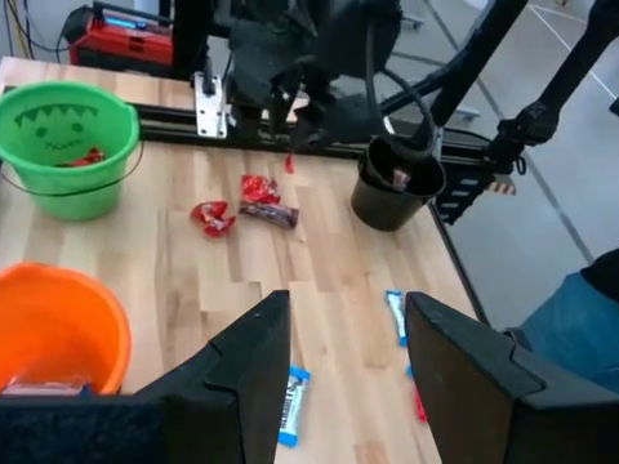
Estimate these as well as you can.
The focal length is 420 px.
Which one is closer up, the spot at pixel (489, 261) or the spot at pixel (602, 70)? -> spot at pixel (489, 261)
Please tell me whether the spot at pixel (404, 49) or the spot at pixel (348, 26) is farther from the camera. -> spot at pixel (404, 49)
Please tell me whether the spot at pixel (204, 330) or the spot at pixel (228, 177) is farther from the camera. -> spot at pixel (228, 177)
